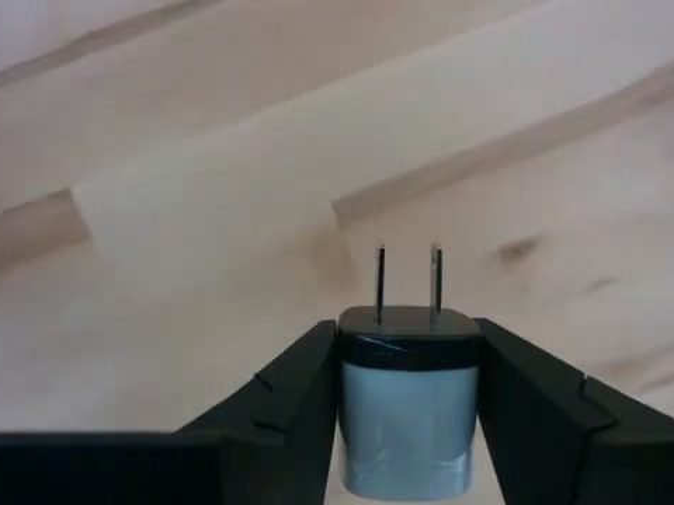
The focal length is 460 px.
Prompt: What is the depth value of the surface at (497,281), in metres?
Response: The camera sees the surface at (497,281) at a depth of 0.185 m.

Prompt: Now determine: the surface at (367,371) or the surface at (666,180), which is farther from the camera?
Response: Looking at the surface at (367,371) and the surface at (666,180), the one further back is the surface at (666,180).

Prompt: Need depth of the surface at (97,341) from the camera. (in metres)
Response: The distance from the camera to the surface at (97,341) comes out to 0.188 m.

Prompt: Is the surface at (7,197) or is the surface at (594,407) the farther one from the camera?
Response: Depth comparison of the surface at (7,197) and the surface at (594,407): the farther is the surface at (7,197).

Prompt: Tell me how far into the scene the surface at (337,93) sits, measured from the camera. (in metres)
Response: The estimated depth of the surface at (337,93) from the camera is 0.173 m.

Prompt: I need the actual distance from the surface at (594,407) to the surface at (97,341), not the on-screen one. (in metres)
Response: In the real scene, the surface at (594,407) and the surface at (97,341) are separated by 0.184 m, point to point.

